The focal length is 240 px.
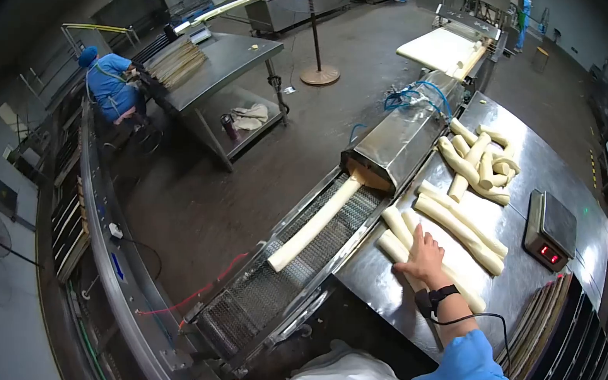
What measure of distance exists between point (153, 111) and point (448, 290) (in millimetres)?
2645

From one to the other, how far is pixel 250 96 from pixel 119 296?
1.863m

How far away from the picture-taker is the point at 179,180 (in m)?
1.910

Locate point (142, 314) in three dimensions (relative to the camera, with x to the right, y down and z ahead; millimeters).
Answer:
(-591, 441, 627)

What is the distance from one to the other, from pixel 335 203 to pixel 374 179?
14.0 centimetres

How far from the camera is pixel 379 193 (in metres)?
0.743

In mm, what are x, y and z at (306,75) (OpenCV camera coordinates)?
(25, -1152, 2207)

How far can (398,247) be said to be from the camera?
0.591 m

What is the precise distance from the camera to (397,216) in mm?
649

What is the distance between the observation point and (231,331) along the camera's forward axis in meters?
0.572

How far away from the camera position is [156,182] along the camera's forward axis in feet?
6.333

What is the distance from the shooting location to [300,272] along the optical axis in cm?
63.9

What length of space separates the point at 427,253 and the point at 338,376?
1.212 feet

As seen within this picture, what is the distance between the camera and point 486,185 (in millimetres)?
626

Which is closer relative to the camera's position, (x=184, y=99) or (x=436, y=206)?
(x=436, y=206)

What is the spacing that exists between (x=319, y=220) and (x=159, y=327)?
0.738 meters

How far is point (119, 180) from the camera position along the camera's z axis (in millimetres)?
1989

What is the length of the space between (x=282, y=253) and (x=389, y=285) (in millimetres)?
306

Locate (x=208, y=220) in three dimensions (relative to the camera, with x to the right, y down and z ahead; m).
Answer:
(-0.696, 0.212, 1.621)

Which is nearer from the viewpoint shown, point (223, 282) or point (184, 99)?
point (223, 282)
